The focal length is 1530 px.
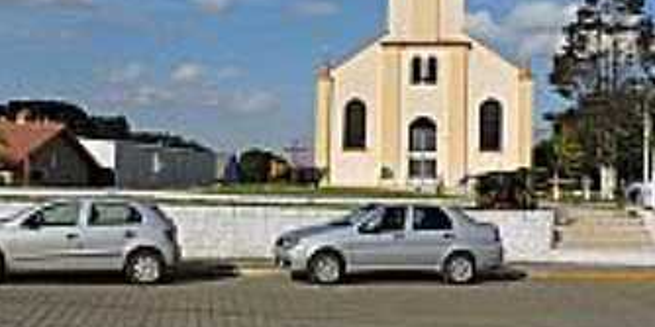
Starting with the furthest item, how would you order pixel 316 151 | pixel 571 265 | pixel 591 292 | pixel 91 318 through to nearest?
pixel 316 151 → pixel 571 265 → pixel 591 292 → pixel 91 318

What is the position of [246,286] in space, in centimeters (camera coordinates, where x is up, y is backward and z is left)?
(-198, -2442, 130)

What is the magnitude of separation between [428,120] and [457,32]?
425cm

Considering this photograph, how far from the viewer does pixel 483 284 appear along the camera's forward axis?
25.2m

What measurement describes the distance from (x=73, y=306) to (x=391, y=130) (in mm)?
49196

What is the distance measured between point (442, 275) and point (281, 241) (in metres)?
2.95

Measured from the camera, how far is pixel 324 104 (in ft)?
226

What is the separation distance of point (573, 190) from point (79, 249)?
39.1 meters

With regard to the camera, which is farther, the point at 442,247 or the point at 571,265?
the point at 571,265

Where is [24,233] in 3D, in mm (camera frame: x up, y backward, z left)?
(-1098, -23666, 4711)

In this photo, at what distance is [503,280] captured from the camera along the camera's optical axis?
1033 inches

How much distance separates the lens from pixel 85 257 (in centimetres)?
2364

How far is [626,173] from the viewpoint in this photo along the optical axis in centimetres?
6324

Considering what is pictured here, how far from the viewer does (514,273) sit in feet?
91.1

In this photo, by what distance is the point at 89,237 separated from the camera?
2365 cm

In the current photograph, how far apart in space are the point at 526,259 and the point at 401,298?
352 inches

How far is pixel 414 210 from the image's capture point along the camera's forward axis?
2551 centimetres

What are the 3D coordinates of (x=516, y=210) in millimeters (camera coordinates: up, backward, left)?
(-980, -31878, -3944)

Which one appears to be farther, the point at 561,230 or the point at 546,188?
the point at 546,188

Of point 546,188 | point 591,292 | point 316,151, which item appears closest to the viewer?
point 591,292

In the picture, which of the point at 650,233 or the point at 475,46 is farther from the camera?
the point at 475,46

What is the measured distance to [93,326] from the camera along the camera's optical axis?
17019mm

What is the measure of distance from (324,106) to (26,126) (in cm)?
1553
